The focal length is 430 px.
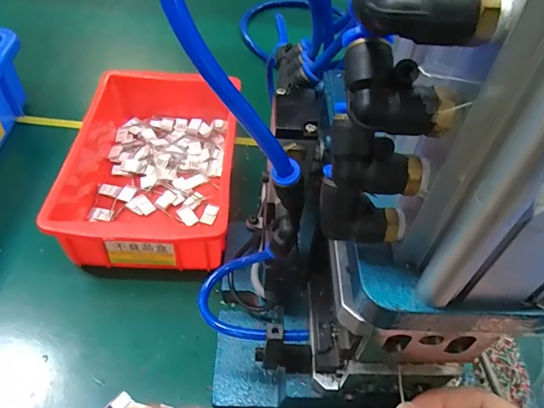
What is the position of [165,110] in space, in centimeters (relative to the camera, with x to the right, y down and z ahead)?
(-11.1, -9.8, 44.5)

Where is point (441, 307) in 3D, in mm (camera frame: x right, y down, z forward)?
(58, 36, 146)

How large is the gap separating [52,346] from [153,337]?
2.75 inches

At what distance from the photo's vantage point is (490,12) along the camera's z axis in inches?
3.50

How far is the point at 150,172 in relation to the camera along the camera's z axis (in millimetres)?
399

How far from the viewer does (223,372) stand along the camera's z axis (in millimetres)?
283

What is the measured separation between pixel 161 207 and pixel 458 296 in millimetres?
285

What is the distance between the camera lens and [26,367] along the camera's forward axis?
288 mm

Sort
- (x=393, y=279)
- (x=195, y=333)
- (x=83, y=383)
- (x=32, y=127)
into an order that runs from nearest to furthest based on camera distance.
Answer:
(x=393, y=279) → (x=83, y=383) → (x=195, y=333) → (x=32, y=127)

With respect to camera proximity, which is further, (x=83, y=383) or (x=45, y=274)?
(x=45, y=274)

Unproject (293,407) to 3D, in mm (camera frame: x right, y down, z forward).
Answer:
(14, 136, 284)

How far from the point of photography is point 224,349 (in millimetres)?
293

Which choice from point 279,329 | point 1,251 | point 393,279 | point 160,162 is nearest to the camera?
point 393,279

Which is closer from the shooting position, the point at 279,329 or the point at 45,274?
the point at 279,329

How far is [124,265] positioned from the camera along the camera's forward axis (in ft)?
1.123

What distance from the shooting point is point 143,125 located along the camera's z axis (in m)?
0.438

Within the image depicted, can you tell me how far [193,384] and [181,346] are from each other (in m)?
0.028

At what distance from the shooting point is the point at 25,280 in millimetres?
328

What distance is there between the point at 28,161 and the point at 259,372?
12.61 inches

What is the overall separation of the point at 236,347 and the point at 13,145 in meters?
0.316

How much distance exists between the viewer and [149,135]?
1.405 feet

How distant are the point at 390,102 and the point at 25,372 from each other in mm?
297
